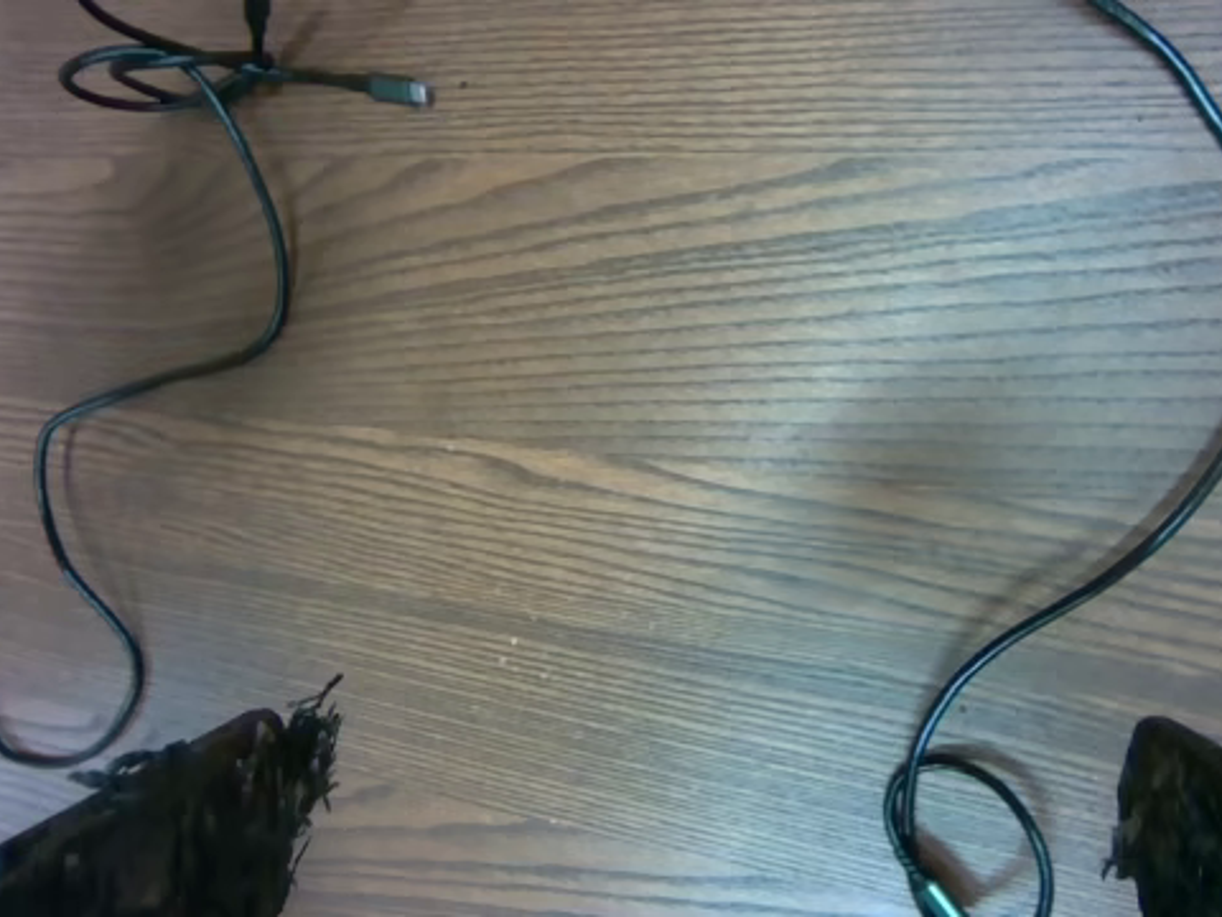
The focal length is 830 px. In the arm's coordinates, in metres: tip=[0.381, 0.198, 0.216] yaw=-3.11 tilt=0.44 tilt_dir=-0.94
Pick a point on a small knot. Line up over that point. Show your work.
Small knot: pixel (171, 75)
Where the gripper would land: (878, 506)
Error right in the image ≈ -0.334 m
Error up in the image ≈ 0.191 m
Image right, in the arm's axes = (cos(yaw), sin(yaw)) = (cos(-3.11), sin(-3.11)) = (-1.000, -0.032)
Image up, in the arm's axes = (-sin(yaw), cos(yaw)) = (0.032, -1.000)
Move = error right · image right + error up · image up = -0.334 · (-1.000, -0.032) + 0.191 · (0.032, -1.000) = (0.340, -0.180) m
Target = tip + move = (0.381, 0.198) + (0.340, -0.180) = (0.721, 0.018) m
Length of the move = √(0.340² + (-0.180)²) = 0.385 m
Lined up before the move (within 0.02 m)? 0.385 ≥ 0.02, so no
